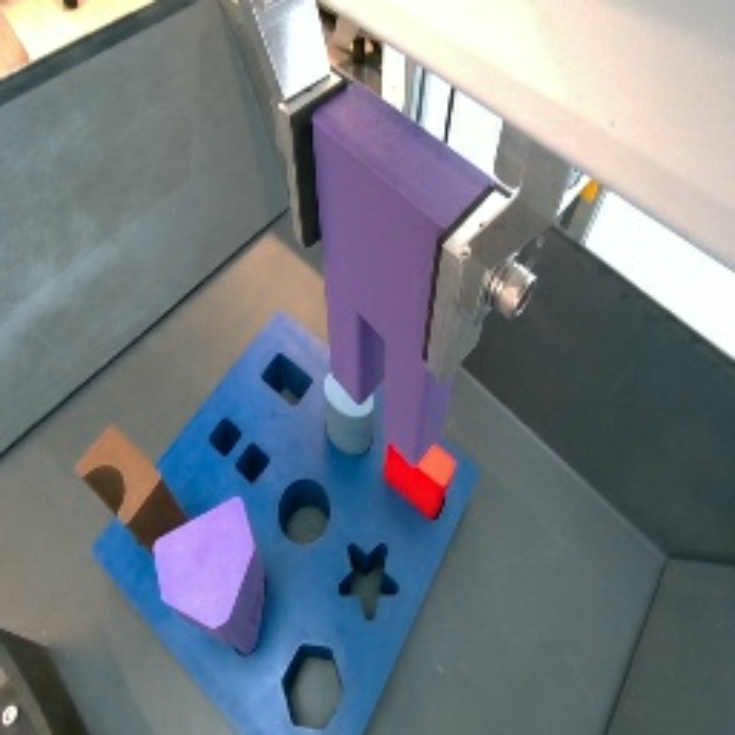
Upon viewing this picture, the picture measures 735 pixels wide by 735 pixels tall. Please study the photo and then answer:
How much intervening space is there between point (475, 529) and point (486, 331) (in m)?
0.15

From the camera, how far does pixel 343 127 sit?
0.13 m

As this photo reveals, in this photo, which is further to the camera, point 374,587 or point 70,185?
point 70,185

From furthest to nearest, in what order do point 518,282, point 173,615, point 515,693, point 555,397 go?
point 555,397 → point 515,693 → point 173,615 → point 518,282

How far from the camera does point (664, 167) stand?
6.1 centimetres

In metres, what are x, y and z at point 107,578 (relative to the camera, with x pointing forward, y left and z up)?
(0.389, 0.221, -0.139)

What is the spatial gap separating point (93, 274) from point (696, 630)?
608 millimetres

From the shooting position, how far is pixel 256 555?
10.54 inches

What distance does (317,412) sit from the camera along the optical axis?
16.09 inches

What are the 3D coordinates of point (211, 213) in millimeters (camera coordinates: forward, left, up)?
(534, 177, 138)

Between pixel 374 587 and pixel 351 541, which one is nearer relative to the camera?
pixel 351 541

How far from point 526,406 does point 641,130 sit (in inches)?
16.53

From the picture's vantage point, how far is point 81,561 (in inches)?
15.54

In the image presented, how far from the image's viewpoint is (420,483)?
0.35 m

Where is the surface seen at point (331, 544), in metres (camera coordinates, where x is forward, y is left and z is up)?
(0.358, 0.022, -0.106)

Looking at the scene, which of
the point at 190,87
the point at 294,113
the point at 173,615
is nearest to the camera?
the point at 294,113

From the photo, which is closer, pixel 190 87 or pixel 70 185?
pixel 70 185

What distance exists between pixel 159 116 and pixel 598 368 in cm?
49.9

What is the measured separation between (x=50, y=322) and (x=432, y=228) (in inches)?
18.61

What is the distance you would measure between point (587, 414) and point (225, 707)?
0.35 metres

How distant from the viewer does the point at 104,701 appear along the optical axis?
0.35 meters

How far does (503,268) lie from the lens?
0.350 feet

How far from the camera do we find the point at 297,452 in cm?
39.1
